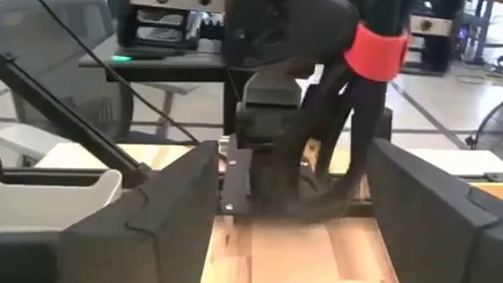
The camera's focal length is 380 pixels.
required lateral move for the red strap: right
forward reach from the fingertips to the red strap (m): 0.029
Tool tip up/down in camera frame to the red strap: up
